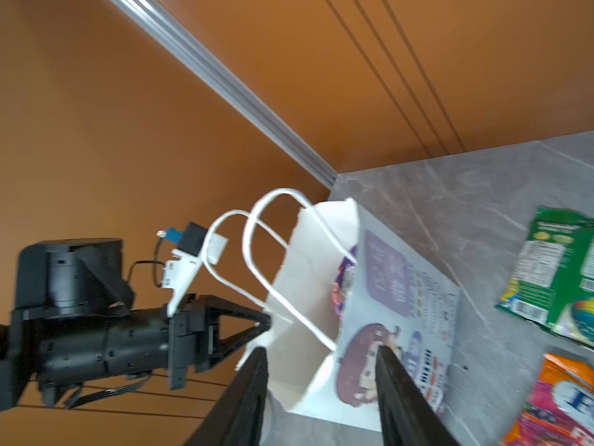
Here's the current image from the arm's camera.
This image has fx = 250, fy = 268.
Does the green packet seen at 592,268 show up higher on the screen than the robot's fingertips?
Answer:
Yes.
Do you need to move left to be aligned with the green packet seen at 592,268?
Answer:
no
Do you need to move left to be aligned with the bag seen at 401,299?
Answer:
no
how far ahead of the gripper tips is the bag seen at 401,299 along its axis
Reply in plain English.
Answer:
The bag seen at 401,299: 5.7 in.
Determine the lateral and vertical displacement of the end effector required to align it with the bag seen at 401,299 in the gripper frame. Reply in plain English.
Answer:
Go 3.6 in right and 4.5 in down.
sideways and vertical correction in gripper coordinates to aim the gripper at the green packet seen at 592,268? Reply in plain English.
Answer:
Go 12.9 in right and 3.9 in down.
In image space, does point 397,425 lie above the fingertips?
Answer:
No.
